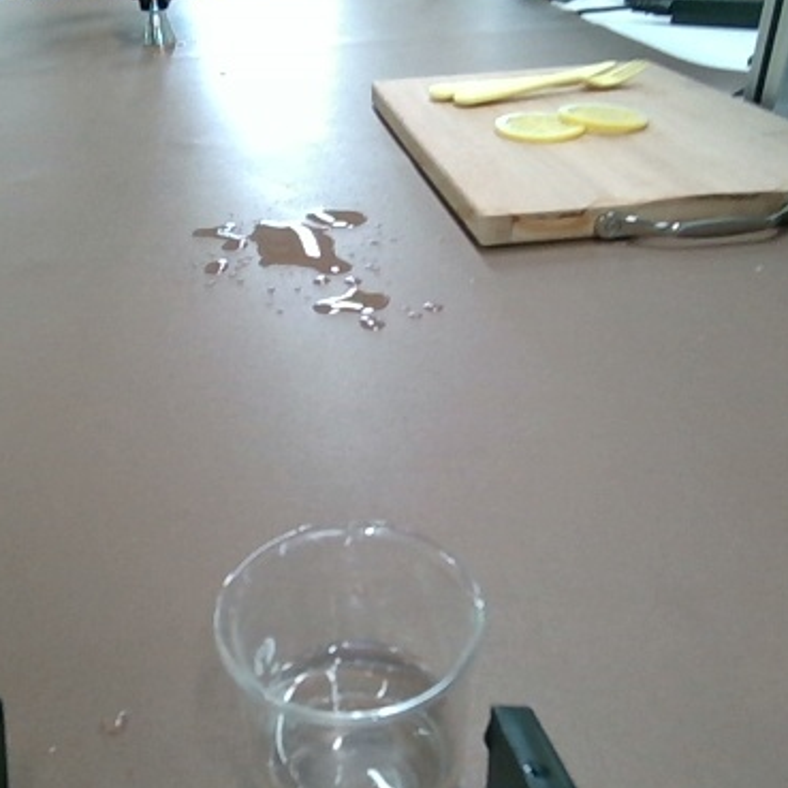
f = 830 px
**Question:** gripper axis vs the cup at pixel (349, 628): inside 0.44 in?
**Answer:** No

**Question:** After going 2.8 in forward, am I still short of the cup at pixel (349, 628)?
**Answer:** No

